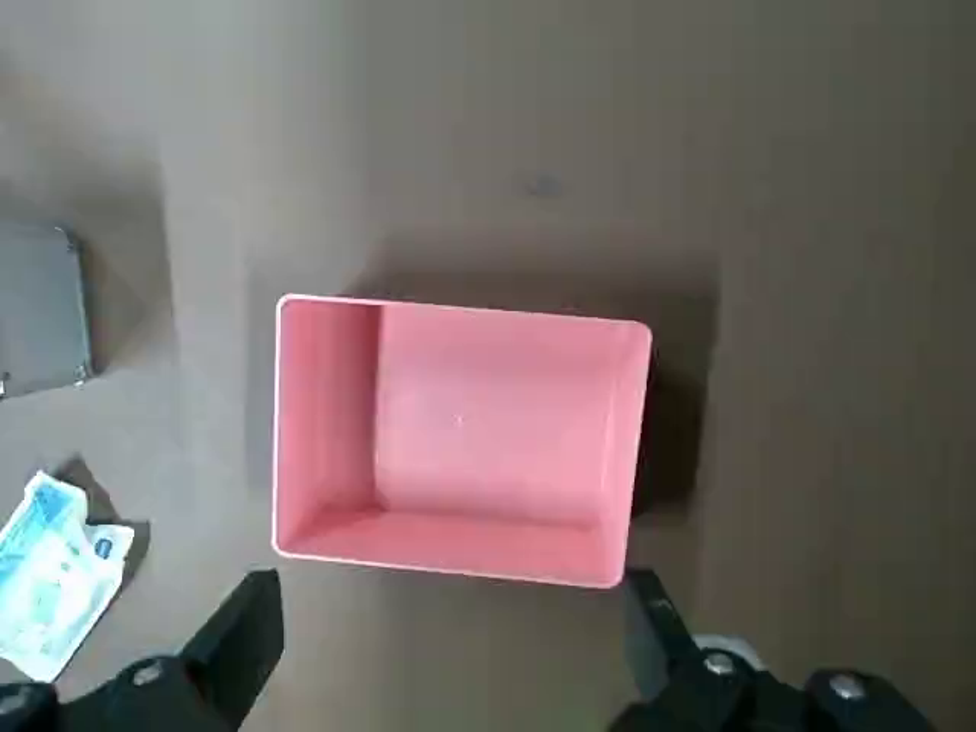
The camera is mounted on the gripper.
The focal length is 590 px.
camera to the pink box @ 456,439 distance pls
Roughly 61.5 cm

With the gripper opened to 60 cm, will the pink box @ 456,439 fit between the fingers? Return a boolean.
True

